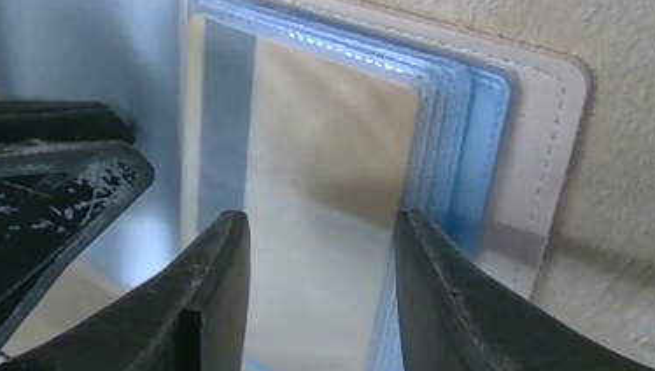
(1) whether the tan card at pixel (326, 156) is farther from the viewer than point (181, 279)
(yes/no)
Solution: yes
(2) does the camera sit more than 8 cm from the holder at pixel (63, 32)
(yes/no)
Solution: yes
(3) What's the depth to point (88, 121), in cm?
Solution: around 18.6 cm
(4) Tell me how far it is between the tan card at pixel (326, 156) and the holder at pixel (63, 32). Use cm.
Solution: around 8.0 cm
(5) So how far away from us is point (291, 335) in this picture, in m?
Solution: around 0.203 m
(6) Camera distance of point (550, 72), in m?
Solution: around 0.135 m
